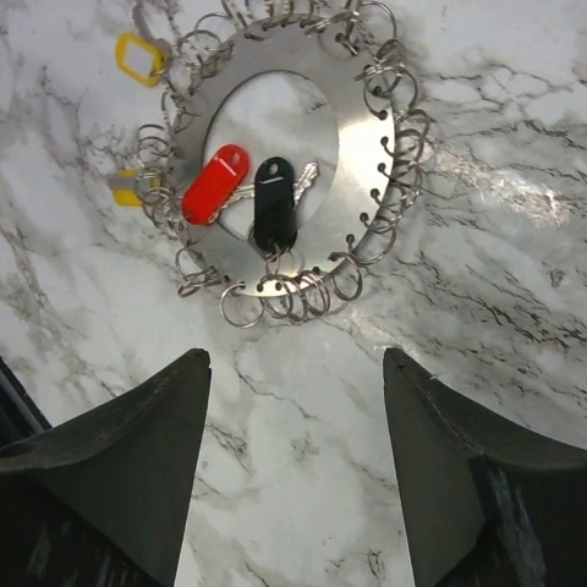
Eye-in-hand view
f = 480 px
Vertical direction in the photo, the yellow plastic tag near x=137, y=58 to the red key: down.
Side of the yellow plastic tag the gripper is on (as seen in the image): right
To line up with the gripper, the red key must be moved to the right in this image.
